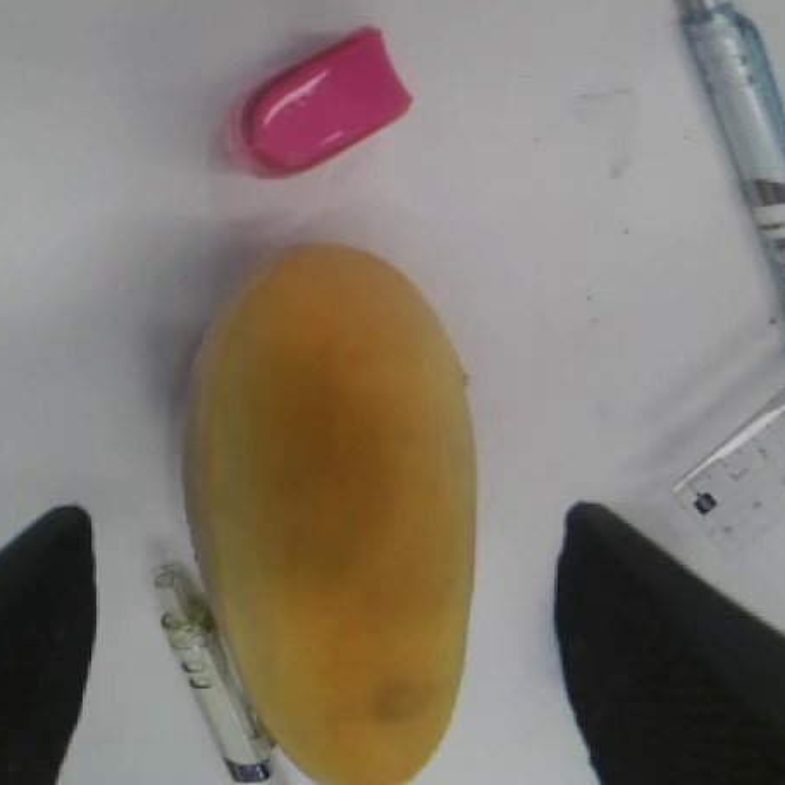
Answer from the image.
If the gripper moves 0.7in in the direction it points, is it still short of the bread near (338, 510), or not?
yep

